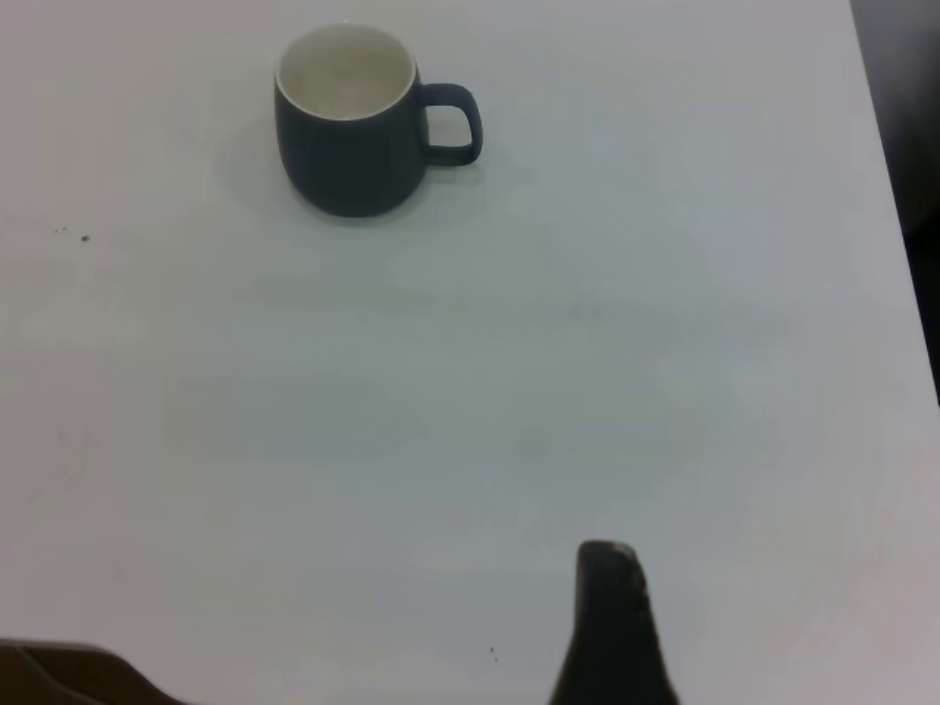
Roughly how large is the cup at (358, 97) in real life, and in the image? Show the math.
Physical span ≈ 10.7 cm
Edges: (318, 28), (412, 191)
Span in pixels = √((412 − 318)² + (191 − 28)²) = 188 px
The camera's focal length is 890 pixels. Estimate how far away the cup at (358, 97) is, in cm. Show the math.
Depth = focal length × physical span / span in pixels = 890 × 10.7 / 188 = 50.7 cm
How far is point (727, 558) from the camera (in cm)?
46.4
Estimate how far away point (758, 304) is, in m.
0.54
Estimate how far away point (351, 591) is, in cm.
45.3
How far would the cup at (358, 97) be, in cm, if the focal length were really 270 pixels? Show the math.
Depth = focal length × physical span / span in pixels = 270 × 10.7 / 188 = 15.4 cm
